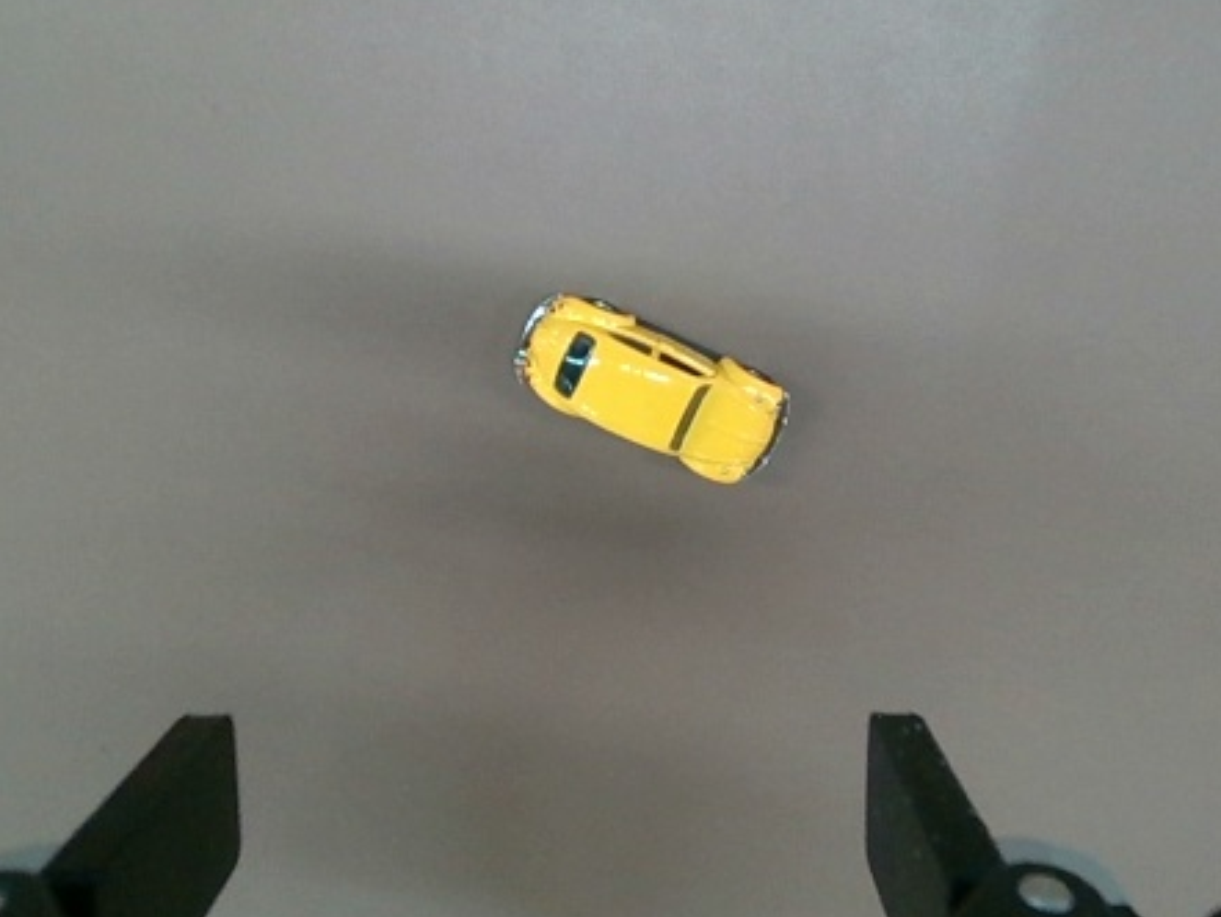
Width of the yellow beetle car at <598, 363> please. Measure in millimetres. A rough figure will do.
44 millimeters
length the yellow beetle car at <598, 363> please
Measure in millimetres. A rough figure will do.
108 millimeters
